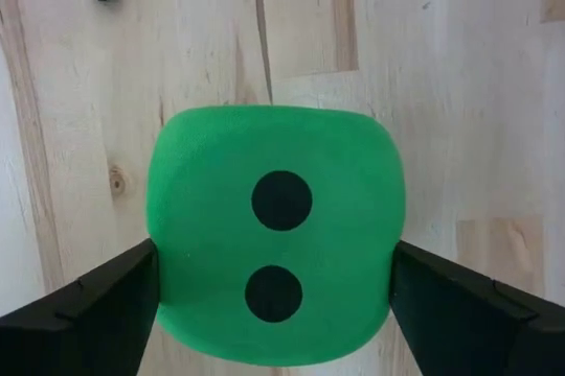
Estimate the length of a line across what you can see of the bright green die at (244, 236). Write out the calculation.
True size ≈ 7.1 cm
Opposite edges: (151, 236), (400, 236)
Apparent size = 400 − 151 = 249 px
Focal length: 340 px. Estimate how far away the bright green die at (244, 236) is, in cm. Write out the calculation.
Distance = focal length × true size / apparent size = 340 × 7.1 / 249 = 9.7 cm
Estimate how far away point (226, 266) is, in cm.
9.7
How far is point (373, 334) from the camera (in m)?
0.10
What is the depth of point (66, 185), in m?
0.17
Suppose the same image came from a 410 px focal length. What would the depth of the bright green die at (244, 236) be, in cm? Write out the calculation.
Distance = focal length × true size / apparent size = 410 × 7.1 / 249 = 11.7 cm
